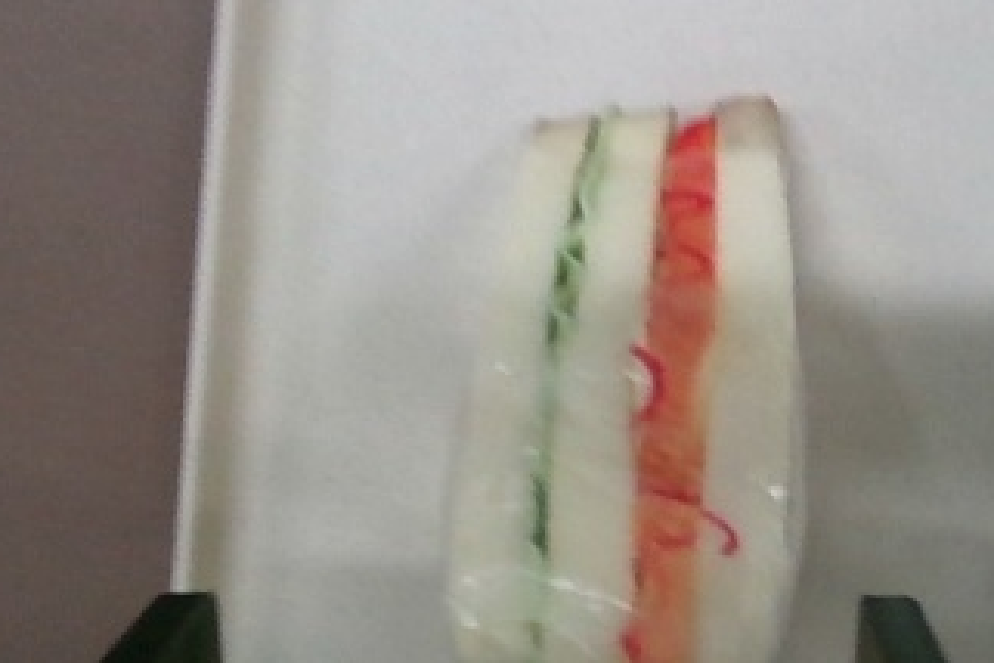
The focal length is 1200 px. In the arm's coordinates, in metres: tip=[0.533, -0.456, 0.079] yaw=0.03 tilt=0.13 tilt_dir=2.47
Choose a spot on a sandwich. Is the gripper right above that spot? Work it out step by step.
Sandwich: pixel (630, 506)
Where the gripper would land: (548, 623)
Error right in the image: about 0.010 m
Error up in the image: about 0.015 m
Image right, in the arm's axes = (cos(yaw), sin(yaw)) = (cos(0.03), sin(0.03)) = (1.000, 0.030)
Image up, in the arm's axes = (-sin(yaw), cos(yaw)) = (-0.030, 1.000)
Move = error right * image right + error up * image up = 0.010 * (1.000, 0.030) + 0.015 * (-0.030, 1.000) = (0.010, 0.015) m
Goal = tip + move = (0.533, -0.456) + (0.010, 0.015) = (0.543, -0.441) m
Distance to move = sqrt(0.010^2 + 0.015^2) = 0.018 m
Lined up (within 0.02 m)? 0.018 < 0.02, so yes
